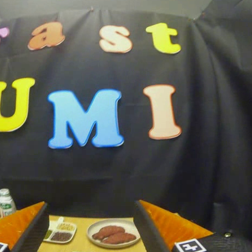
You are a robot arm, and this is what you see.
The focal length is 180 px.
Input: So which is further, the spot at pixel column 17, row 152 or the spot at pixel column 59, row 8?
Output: the spot at pixel column 59, row 8
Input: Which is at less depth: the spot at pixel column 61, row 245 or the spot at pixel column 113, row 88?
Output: the spot at pixel column 61, row 245
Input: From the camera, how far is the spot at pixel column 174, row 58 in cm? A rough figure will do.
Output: 91 cm
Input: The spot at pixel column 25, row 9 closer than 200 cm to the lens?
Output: yes
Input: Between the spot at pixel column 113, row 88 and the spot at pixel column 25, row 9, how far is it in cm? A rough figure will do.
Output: 103 cm
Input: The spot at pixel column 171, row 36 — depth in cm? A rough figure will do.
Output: 92 cm
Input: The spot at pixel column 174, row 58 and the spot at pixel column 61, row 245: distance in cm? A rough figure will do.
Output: 110 cm
